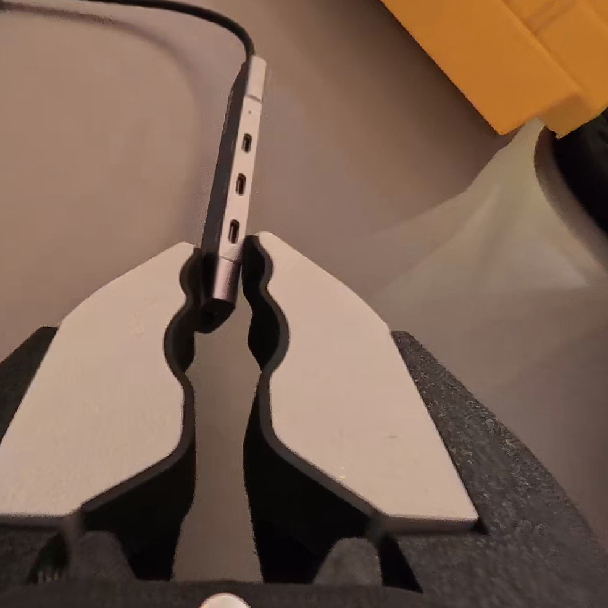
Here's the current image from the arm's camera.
how far away is point (285, 157) from the camera in this shot
Measure in inches. Answer: 9.1 inches
Does the camera see the slim grey hub at (233, 173) at a greater distance than point (535, 67)? Answer: No
Camera distance of point (163, 22)? Measure in inches. Answer: 8.6 inches
